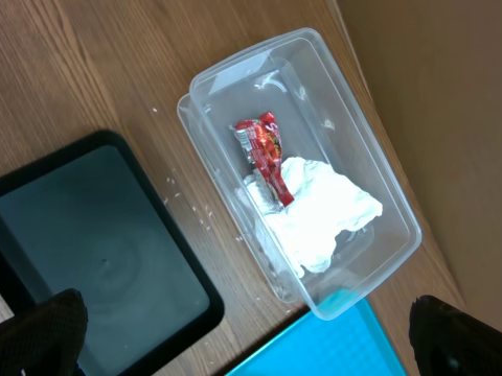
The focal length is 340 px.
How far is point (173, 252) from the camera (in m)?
0.438
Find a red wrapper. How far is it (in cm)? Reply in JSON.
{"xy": [256, 131], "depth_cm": 46.5}
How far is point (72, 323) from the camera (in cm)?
8.9
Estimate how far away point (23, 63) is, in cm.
40.0
